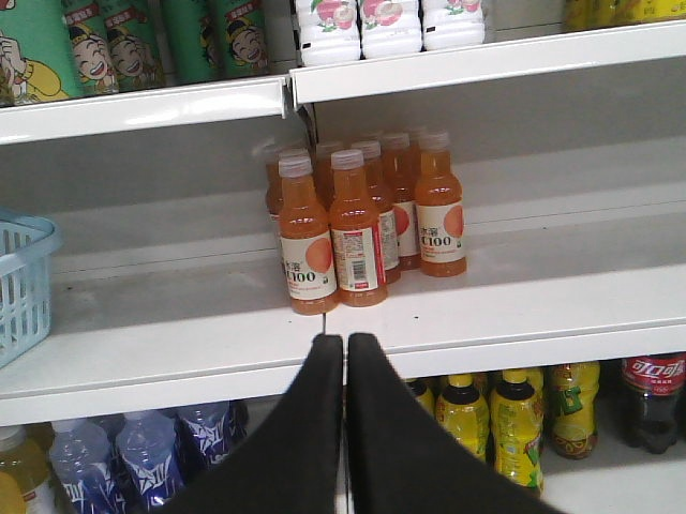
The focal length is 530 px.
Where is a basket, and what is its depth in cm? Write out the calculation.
Position in the image: (29, 238)
Endpoints: (31, 216), (31, 347)
Size in the image = 347 - 216 = 131 px
True size ~ 17.3 cm
Depth = focal length * true size / size in the image = 530 * 17.3 / 131 = 70.0 cm
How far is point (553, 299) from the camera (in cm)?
63.3
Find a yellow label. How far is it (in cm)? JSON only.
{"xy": [572, 380], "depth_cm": 73.2}
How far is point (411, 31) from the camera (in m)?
0.540
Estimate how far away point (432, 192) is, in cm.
70.3
